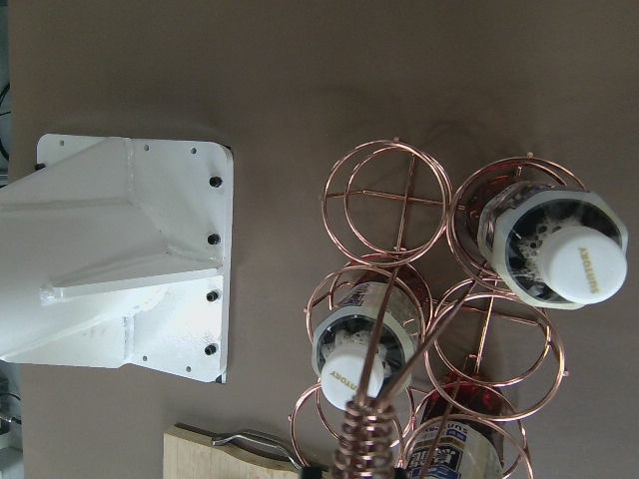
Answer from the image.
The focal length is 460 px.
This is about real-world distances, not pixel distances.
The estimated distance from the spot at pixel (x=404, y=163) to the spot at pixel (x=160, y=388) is 15.1 in.
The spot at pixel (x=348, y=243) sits 17.6 in from the camera.
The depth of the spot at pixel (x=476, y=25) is 15.2 in.
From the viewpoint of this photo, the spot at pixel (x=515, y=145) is 15.2 in away.
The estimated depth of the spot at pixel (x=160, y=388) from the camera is 21.6 in.
